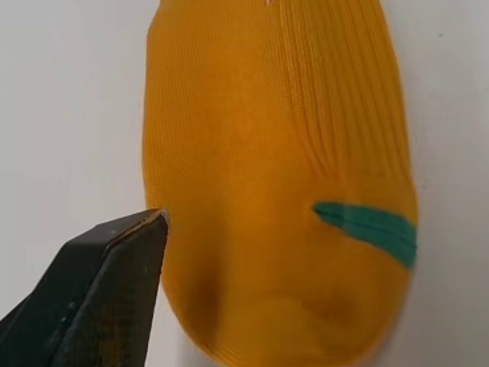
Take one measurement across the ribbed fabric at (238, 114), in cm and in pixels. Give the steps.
Actual span ~ 7.0 cm
Endpoints: (144, 124), (400, 99)
Span in the image = sqrt((400 - 144)**2 + (124 - 99)**2) = 257 px
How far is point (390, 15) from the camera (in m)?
0.15
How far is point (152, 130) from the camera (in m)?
0.14
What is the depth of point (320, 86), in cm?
12.2
